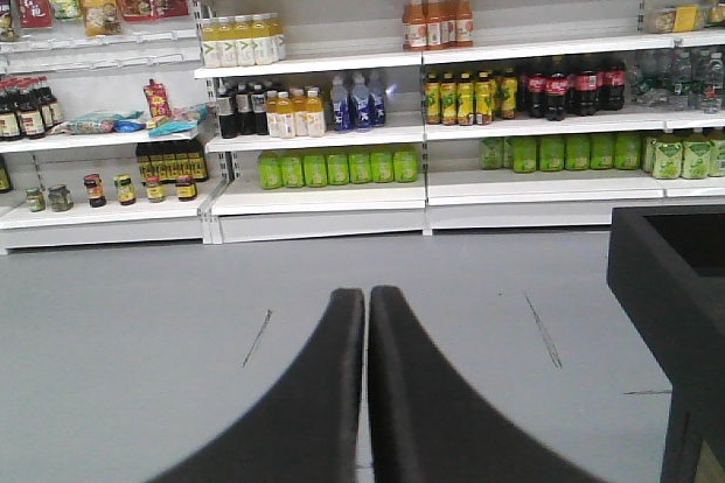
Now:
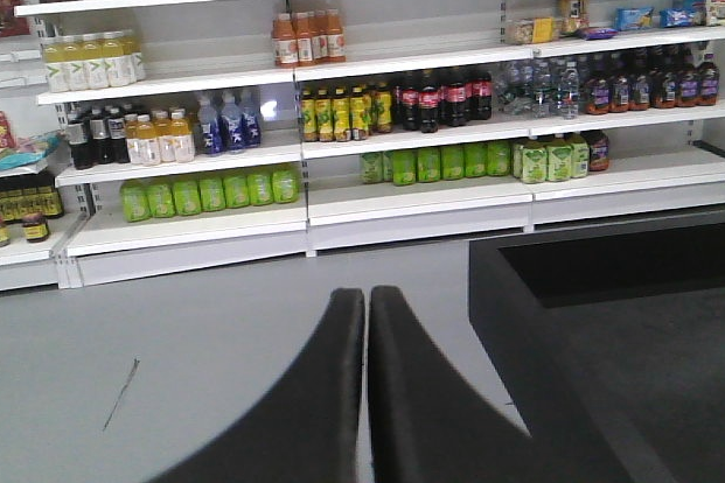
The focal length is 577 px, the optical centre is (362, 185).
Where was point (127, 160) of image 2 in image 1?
[266, 132]
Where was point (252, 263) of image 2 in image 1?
[371, 236]
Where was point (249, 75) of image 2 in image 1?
[379, 57]
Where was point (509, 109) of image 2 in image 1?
[643, 100]
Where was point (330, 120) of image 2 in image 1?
[454, 104]
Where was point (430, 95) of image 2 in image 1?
[558, 82]
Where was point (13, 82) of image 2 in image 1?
[172, 57]
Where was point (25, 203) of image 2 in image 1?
[176, 166]
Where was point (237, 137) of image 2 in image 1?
[364, 116]
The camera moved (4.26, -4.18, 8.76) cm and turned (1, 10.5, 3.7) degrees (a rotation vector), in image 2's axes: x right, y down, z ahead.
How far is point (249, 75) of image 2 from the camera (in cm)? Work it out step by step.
Match in image 1: (379, 57)
Lens distortion: small
With the camera's turn undone = (379, 57) rotated by (-1, -10.5, -3.7) degrees = (265, 69)
Disparity in x = 265 − 249 = 16 px
Pixels from centre = 265 − 362 = -97 px
Depth = (focal length × move right − pixels from centre × move ahead) / disparity = (577 × 4.26 − (-97) × 8.76) / 16 = (2458.02 − (-849.72)) / 16 = 3307.74 / 16 = 206.7 cm
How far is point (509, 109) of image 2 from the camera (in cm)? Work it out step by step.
Match in image 1: (643, 100)
Lens distortion: small
With the camera's turn undone = (643, 100) rotated by (-1, -10.5, -3.7) degrees = (516, 102)
Disparity in x = 516 − 509 = 7 px, too small to triangulate
Depth ≈ 222.7 cm
